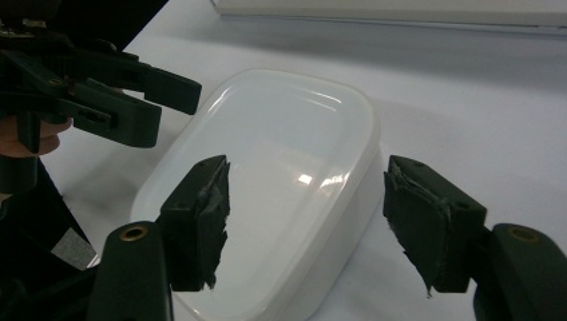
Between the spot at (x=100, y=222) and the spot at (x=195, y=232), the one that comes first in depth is the spot at (x=195, y=232).
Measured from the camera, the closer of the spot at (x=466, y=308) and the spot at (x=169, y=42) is the spot at (x=466, y=308).
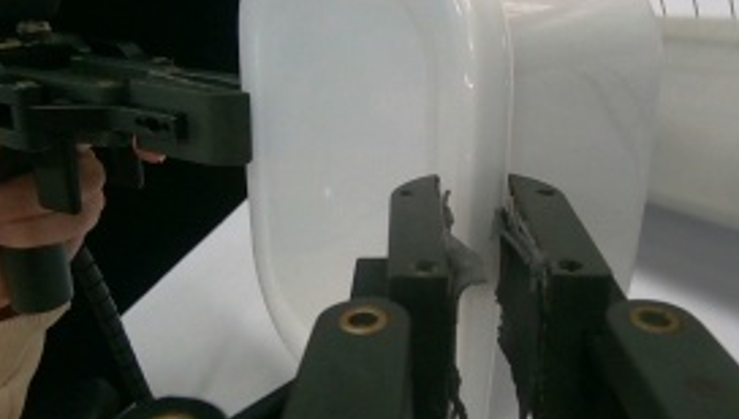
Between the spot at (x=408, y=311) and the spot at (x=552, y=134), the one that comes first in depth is the spot at (x=408, y=311).
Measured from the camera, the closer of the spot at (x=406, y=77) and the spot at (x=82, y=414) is the spot at (x=406, y=77).
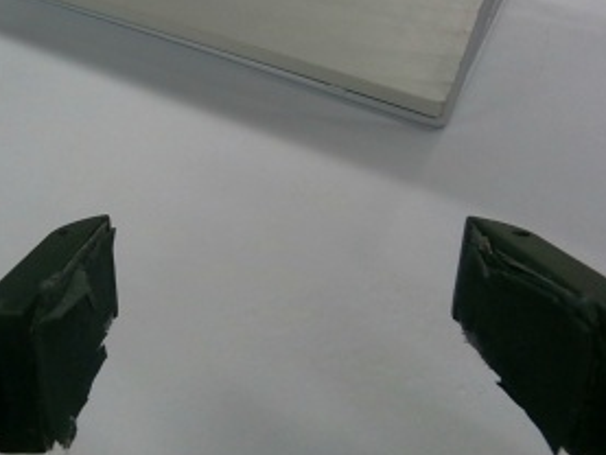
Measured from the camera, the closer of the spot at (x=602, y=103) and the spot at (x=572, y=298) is the spot at (x=572, y=298).
